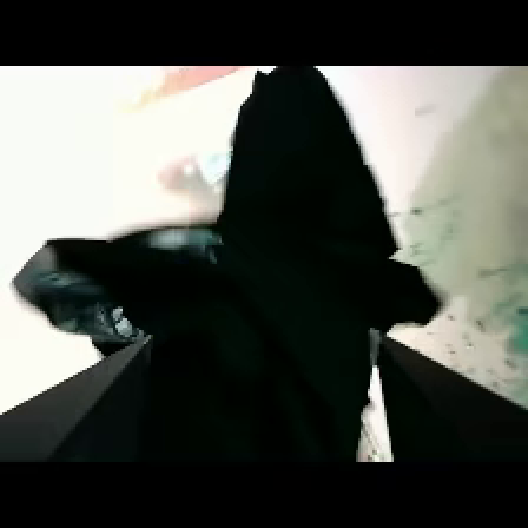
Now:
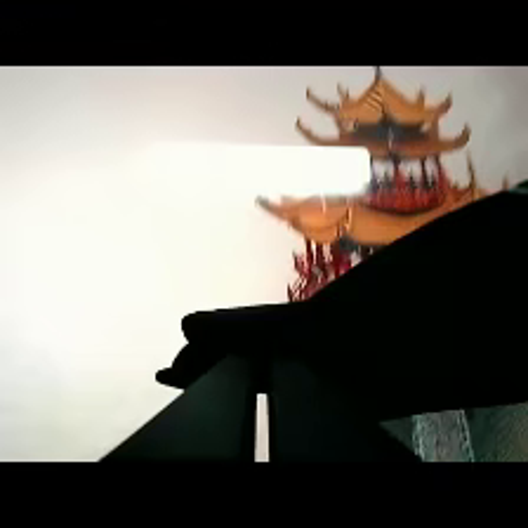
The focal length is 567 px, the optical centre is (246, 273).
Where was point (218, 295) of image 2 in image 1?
[61, 341]
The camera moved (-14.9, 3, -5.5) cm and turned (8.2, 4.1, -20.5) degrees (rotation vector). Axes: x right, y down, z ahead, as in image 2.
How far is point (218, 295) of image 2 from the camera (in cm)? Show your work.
Same point in image 1: (61, 341)
Lens distortion: small
Corrected for the turn = (61, 341) rotated by (-8.2, -4.1, 20.5) degrees = (-16, 346)
Shift in x = -16 - 218 = -234 px
Pixels from centre = -16 - 246 = -262 px
Depth = (focal length * move right - pixels from centre * move ahead) / shift = (567 * (-14.9) - (-262) * (-5.5)) / (-234) = (-8448.3 - 1441) / (-234) = -9889.3 / (-234) = 42.3 cm
